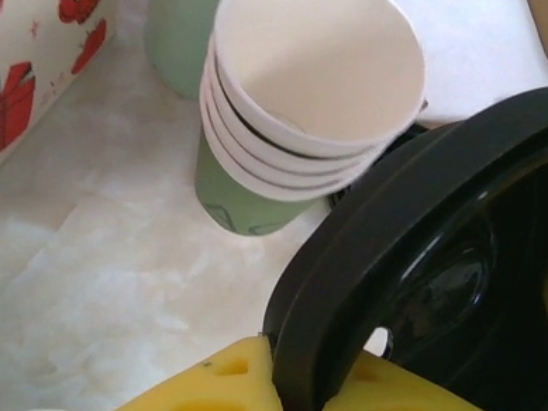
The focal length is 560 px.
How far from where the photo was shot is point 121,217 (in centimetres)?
32.8

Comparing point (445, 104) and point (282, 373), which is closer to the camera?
point (282, 373)

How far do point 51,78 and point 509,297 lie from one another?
27.5 centimetres

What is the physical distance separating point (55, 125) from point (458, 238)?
290mm

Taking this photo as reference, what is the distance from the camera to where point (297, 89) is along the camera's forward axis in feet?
0.96

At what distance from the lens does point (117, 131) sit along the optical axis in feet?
1.14

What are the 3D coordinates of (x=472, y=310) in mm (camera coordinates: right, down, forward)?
(45, 23, 124)

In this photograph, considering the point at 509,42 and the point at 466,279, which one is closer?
the point at 466,279

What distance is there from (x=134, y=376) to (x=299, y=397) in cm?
24.7

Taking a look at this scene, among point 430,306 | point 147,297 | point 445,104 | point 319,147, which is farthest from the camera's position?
point 445,104

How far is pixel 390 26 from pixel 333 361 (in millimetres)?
194

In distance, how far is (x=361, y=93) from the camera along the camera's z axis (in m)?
0.26

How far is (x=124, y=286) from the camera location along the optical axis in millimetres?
315

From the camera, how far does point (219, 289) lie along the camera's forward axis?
12.91 inches

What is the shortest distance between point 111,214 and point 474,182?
285 mm

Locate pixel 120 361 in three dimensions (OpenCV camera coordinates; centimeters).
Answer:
(-8.1, 8.2, 30.1)

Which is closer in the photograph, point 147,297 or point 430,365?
point 430,365

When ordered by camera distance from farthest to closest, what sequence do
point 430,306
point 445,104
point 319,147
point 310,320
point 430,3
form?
point 430,3 → point 445,104 → point 319,147 → point 430,306 → point 310,320

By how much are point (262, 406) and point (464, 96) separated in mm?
368

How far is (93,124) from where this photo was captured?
344 mm

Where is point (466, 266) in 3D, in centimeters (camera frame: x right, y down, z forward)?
(4.0, 1.3, 11.5)

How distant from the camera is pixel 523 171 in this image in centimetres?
7.1

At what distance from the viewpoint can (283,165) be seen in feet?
0.72
